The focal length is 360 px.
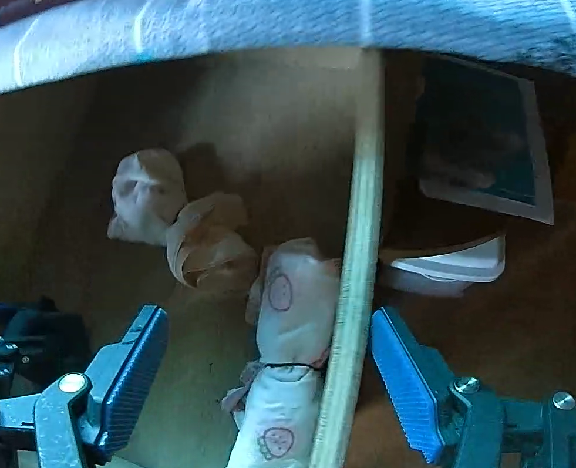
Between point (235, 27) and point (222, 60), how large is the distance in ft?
0.688

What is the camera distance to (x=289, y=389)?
6.88 inches

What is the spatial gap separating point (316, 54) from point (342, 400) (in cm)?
28.9

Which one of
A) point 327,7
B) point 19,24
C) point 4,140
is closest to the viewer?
point 327,7

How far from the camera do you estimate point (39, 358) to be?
177 millimetres

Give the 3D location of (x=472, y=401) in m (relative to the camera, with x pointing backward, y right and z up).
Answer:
(-0.066, 0.041, -0.037)

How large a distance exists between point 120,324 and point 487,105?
0.543 meters

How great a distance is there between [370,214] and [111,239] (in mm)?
220

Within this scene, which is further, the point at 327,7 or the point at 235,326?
the point at 235,326

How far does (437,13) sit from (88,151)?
1.028ft

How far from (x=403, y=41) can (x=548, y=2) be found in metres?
0.081

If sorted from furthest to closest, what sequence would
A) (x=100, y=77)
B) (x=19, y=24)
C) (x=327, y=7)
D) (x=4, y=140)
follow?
(x=100, y=77) → (x=4, y=140) → (x=19, y=24) → (x=327, y=7)

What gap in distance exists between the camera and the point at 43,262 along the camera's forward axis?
26.8 cm

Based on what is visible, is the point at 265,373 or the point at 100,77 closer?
the point at 265,373

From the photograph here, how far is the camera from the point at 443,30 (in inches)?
4.29

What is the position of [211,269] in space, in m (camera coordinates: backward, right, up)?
(-0.233, -0.050, -0.023)

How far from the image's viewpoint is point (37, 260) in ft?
0.884

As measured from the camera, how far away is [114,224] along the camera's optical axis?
0.252 meters

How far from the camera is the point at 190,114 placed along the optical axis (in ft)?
0.977

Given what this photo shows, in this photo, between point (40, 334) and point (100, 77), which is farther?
point (100, 77)

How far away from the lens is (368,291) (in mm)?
122

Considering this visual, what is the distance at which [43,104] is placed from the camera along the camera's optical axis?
26.2 centimetres

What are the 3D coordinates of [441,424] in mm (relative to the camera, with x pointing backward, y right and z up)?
(-66, 33, -41)
